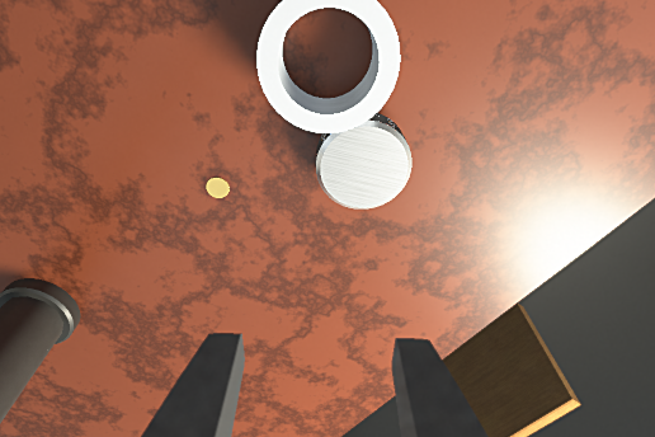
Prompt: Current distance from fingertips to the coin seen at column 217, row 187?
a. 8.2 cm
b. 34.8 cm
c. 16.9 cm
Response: b

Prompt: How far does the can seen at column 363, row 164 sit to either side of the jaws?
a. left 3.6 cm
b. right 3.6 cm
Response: b

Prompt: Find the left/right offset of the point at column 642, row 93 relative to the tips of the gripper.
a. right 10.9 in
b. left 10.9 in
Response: a

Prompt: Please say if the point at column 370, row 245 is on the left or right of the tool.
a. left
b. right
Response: b

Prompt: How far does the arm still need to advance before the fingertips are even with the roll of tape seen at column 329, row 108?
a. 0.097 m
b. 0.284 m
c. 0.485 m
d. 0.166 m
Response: b

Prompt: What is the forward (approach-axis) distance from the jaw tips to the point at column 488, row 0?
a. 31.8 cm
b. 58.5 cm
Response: a

